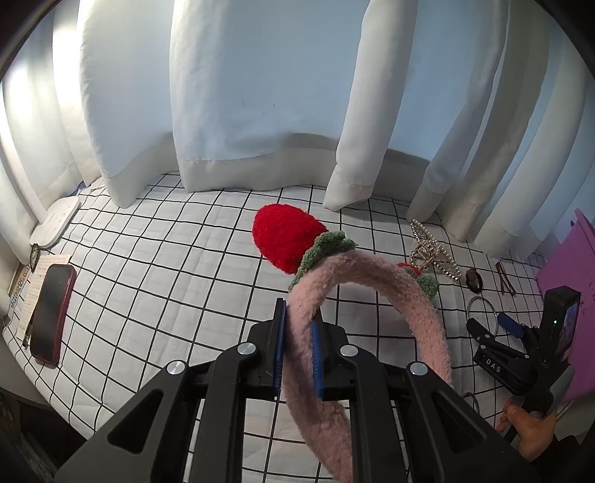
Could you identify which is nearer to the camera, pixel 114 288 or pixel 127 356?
pixel 127 356

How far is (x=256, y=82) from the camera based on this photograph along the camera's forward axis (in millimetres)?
213

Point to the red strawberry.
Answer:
(285, 234)

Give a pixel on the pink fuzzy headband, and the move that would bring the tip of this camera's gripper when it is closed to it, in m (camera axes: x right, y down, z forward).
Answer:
[372, 275], offset (0.050, -0.017, 0.016)

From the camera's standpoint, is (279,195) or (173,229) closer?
(173,229)

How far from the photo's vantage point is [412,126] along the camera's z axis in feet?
0.881

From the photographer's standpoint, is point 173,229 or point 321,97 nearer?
point 321,97

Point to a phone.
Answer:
(52, 312)

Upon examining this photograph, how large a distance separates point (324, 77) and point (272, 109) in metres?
0.080

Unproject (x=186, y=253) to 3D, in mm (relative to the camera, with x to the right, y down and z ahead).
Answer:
(-141, 6, 265)

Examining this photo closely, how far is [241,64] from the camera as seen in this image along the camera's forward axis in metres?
0.187

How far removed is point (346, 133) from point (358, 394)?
0.247 metres

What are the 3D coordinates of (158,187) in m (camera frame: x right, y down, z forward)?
(-0.249, -0.110, 0.345)

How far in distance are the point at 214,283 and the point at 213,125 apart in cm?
19.5

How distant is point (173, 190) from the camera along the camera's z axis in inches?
13.37

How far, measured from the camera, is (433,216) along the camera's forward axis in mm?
343

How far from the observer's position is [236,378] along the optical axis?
0.062 meters

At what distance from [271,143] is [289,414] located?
1.065ft

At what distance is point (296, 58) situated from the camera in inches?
7.84

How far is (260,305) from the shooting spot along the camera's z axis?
0.771ft
